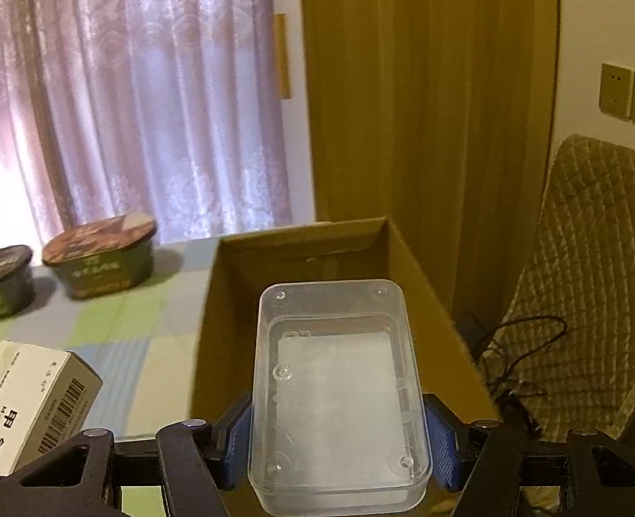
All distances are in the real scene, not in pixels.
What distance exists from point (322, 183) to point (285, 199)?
92.0cm

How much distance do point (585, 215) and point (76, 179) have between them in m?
1.655

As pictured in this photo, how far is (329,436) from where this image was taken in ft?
0.397

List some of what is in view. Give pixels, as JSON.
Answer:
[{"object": "clear plastic container", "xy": [337, 396]}]

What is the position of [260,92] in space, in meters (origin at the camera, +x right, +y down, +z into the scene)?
(-0.204, -0.592, 1.521)

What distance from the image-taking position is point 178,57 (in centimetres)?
142.6

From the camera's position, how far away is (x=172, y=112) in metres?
1.529

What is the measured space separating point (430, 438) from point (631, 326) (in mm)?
640

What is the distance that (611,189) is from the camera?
2.029ft

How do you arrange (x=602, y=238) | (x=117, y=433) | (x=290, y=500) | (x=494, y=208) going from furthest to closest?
(x=494, y=208) > (x=602, y=238) > (x=117, y=433) > (x=290, y=500)

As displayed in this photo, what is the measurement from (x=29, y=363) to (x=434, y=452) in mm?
182

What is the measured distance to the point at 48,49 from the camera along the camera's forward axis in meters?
1.285

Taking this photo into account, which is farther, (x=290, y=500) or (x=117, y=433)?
(x=117, y=433)

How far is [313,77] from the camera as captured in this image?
0.734 meters

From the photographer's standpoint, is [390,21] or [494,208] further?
[494,208]

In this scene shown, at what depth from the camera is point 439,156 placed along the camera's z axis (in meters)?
0.836

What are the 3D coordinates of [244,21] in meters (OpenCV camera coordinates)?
(-0.257, -0.817, 1.387)

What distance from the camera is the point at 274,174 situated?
1.680 meters
